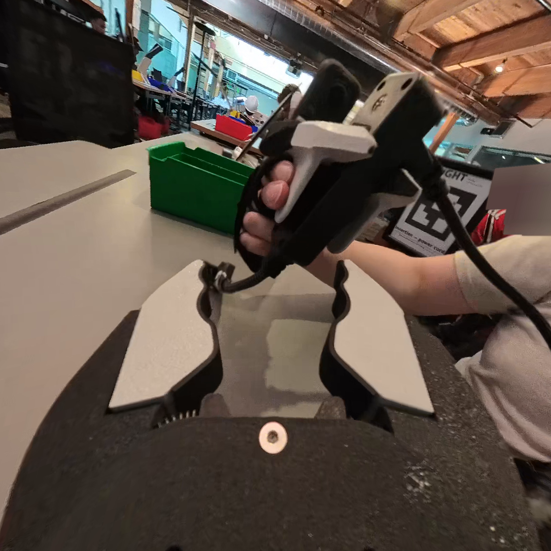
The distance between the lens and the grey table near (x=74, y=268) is 25.9 cm.
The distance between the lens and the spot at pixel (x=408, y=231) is 83.3 cm.
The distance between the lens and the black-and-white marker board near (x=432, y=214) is 76.9 cm.
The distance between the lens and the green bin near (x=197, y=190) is 41.7 cm.
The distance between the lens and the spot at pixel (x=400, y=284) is 35.6 cm.
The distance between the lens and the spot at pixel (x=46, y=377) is 16.9 cm.
